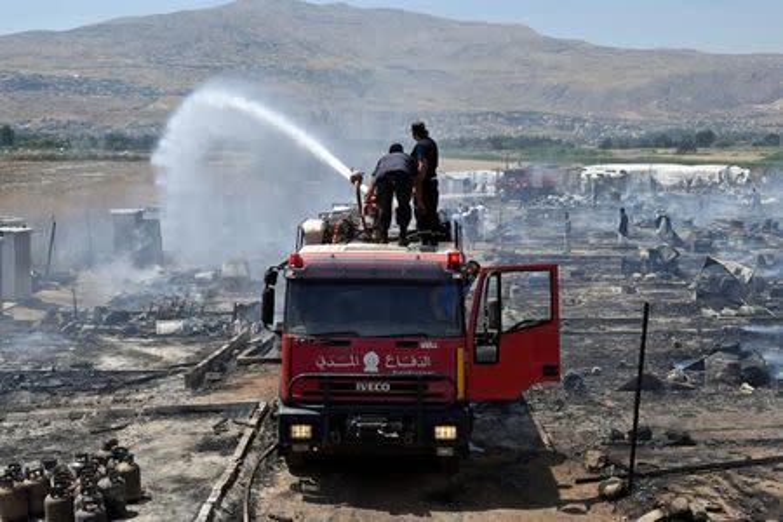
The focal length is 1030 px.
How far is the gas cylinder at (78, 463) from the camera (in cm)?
1157.8
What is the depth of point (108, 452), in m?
12.148
